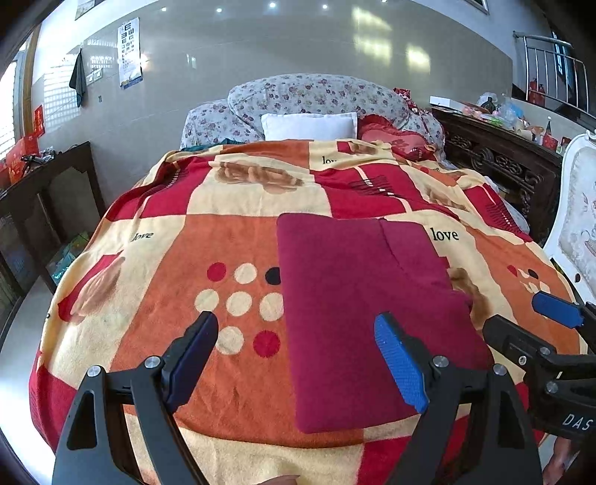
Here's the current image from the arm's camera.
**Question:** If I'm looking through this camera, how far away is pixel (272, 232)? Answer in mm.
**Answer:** 358 mm

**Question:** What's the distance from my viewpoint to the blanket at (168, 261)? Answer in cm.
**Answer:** 30 cm

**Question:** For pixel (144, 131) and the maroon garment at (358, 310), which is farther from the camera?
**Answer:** Pixel (144, 131)

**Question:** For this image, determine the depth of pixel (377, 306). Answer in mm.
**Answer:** 190 mm

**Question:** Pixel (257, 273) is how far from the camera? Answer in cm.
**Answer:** 30 cm

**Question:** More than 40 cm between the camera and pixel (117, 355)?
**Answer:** No

